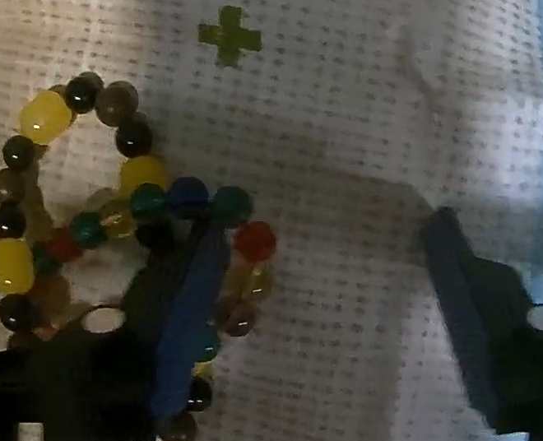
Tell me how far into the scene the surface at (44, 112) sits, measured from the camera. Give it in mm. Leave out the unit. 121
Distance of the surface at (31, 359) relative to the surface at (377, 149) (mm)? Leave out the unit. 88
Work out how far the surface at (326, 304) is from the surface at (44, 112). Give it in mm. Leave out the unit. 85
